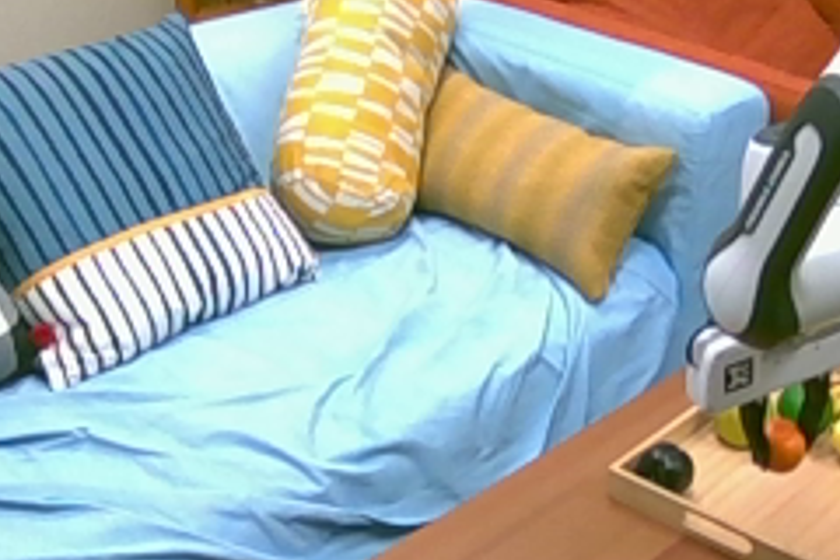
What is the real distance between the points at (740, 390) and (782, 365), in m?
0.046
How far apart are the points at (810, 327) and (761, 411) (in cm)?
22.1
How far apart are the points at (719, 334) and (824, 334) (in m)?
0.109
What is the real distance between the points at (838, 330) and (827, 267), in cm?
21.8
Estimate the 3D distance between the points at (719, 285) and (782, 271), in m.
0.070
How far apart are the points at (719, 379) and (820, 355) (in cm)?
10.9
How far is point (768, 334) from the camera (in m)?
1.093
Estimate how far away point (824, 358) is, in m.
1.300
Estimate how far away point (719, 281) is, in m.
1.109
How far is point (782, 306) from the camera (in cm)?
107.0
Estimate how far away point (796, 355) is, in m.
1.283
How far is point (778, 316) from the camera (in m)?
1.077
